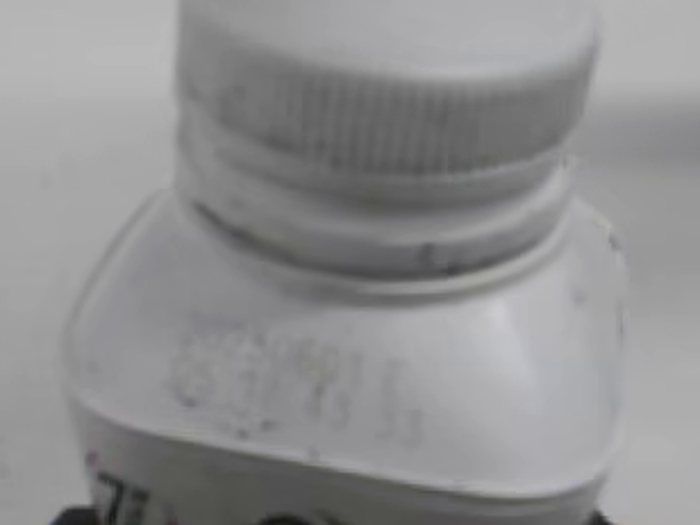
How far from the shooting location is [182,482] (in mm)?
88

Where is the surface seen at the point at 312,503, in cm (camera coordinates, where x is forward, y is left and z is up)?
(8.6, 0.3, -1.9)

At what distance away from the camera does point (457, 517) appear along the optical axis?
0.085m

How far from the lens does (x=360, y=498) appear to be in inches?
3.33

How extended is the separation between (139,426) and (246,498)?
0.010 meters

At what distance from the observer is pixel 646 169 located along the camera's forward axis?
33.2 centimetres

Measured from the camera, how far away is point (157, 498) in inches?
3.54

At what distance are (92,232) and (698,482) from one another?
0.163 m

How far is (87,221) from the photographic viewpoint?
30.0 cm

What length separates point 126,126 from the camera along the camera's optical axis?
34.1 centimetres

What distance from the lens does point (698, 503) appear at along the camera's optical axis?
227mm

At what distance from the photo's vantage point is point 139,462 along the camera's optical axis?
8.9 centimetres

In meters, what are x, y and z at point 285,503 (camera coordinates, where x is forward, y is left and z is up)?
(0.086, 0.005, -0.019)

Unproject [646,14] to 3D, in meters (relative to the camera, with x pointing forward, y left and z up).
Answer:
(0.423, -0.111, 0.093)
